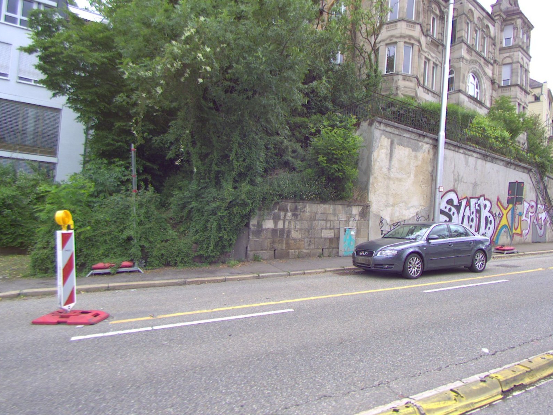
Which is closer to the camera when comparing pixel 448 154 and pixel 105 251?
pixel 105 251

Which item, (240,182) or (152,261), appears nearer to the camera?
(152,261)

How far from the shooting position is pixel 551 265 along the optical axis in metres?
10.5

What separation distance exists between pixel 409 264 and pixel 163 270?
6.12m

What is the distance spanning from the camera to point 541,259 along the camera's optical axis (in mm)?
12005

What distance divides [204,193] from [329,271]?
4.23 metres

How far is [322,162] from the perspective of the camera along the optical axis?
11169mm

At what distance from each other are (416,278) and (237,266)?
457cm

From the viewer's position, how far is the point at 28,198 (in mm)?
12949

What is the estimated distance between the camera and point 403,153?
13.3 m

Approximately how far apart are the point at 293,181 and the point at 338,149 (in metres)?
1.79

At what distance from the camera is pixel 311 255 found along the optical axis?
1109 cm

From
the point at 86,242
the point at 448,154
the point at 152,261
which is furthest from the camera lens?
the point at 448,154

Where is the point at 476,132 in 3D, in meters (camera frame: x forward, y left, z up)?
(18.76, -11.06, 3.99)

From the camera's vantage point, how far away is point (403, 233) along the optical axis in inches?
415

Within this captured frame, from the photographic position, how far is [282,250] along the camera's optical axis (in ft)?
35.3

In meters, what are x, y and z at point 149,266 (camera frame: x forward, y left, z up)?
(8.71, 3.24, -1.45)

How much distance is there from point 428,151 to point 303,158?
17.1 feet

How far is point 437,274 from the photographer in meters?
8.78

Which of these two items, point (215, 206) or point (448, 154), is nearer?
point (215, 206)

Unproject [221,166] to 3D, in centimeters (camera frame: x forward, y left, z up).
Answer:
(1022, 165, 117)

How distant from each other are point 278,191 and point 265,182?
1.77 ft

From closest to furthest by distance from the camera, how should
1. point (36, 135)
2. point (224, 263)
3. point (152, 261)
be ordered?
1. point (152, 261)
2. point (224, 263)
3. point (36, 135)
